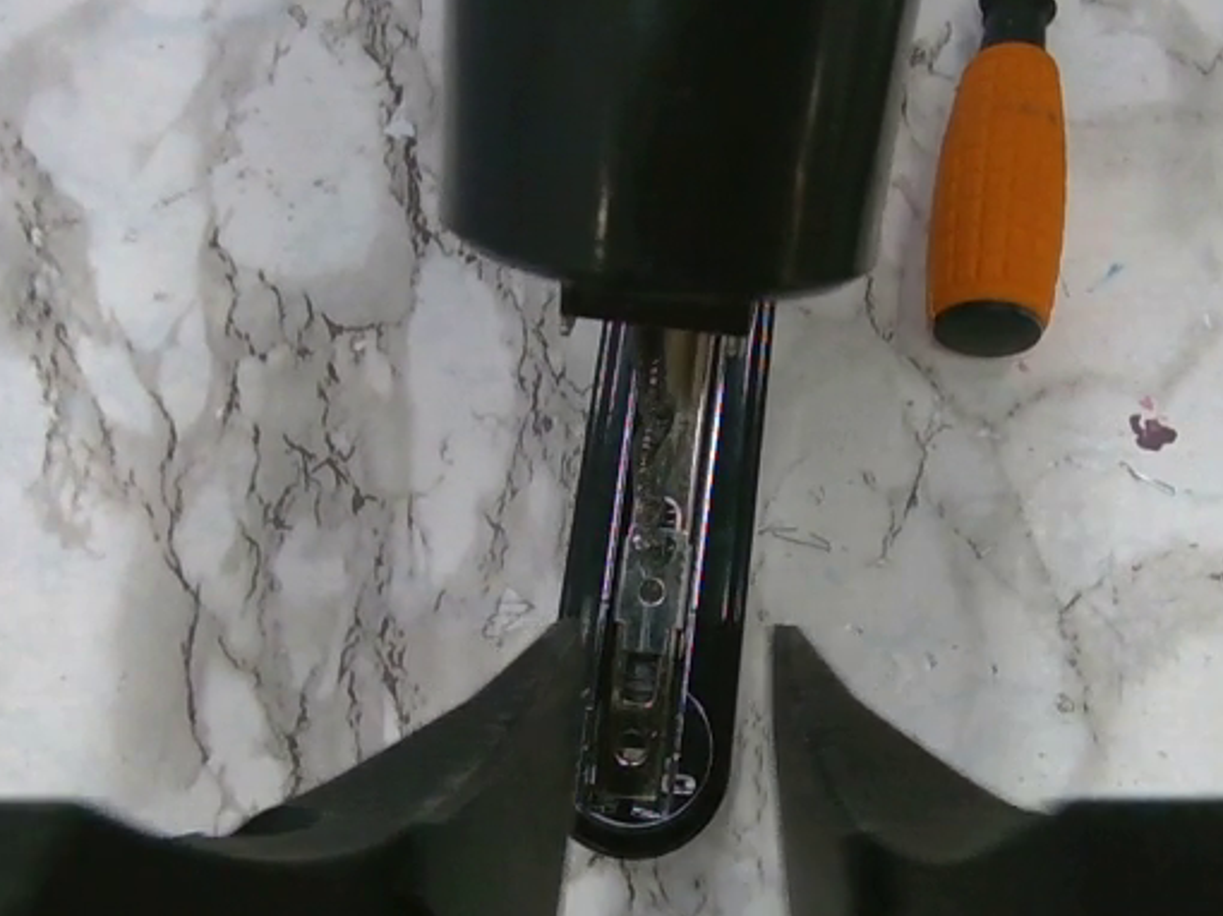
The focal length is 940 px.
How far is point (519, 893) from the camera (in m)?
0.110
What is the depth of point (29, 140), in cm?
23.2
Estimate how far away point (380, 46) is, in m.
0.231
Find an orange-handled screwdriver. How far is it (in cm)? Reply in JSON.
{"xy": [1001, 188], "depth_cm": 18.5}
